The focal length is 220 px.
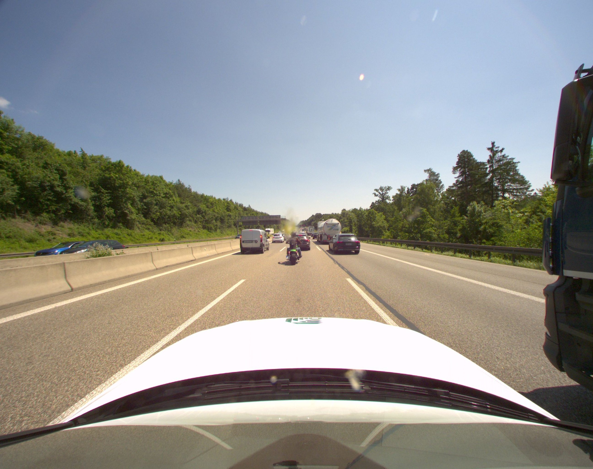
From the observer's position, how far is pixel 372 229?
65414 millimetres

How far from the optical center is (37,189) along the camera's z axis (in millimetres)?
31125

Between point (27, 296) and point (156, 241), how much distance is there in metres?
47.3

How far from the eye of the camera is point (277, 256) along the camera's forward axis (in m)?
14.7

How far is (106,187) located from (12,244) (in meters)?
21.5

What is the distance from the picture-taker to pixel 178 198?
215 feet

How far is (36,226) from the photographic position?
30.1 meters

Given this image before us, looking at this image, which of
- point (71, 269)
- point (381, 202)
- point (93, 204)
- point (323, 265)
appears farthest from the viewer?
point (381, 202)

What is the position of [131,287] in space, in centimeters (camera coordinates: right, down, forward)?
(-508, 161, 668)

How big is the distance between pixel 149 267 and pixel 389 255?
520 inches

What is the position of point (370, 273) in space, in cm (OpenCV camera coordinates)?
(260, 148, 828)

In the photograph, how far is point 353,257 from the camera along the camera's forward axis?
13880 mm

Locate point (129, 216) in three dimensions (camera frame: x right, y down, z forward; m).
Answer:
(-34.78, -3.44, 45.07)

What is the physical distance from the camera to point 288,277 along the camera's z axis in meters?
7.71

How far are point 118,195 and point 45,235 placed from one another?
15748 millimetres

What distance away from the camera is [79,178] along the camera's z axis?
37.2 m

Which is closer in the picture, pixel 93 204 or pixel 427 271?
pixel 427 271

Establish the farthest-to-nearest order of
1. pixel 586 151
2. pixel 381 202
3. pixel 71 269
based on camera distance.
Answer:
pixel 381 202
pixel 71 269
pixel 586 151

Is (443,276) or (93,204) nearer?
(443,276)

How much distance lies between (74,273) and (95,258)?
87cm

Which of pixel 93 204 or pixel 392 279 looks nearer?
pixel 392 279

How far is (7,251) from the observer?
2229 centimetres

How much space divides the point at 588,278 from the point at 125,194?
5666cm
